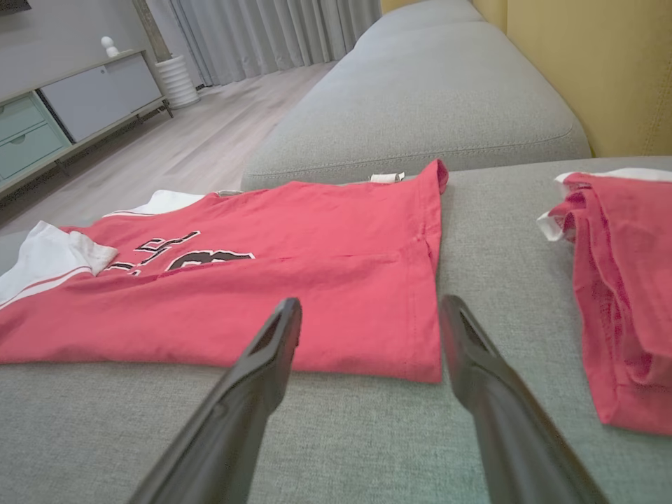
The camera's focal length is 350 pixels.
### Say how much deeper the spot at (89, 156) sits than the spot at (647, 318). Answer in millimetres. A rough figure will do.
Approximately 2387 millimetres

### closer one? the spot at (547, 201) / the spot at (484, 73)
The spot at (547, 201)

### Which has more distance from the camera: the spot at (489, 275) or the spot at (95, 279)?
The spot at (95, 279)

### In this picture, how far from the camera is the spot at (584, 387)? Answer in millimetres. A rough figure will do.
Approximately 140 millimetres

